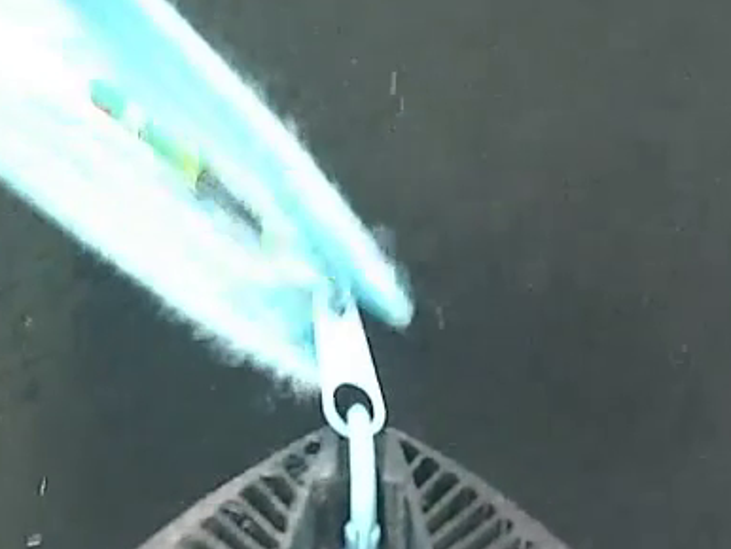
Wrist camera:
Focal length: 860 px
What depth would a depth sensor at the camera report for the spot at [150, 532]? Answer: Its depth is about 29.0 centimetres.
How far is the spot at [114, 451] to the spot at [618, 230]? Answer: approx 20.7 centimetres
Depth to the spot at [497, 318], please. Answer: Estimated at 32.5 centimetres.
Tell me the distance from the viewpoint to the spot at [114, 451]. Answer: Looks like 29.6 centimetres.
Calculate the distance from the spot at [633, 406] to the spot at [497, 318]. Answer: About 6.2 centimetres apart.
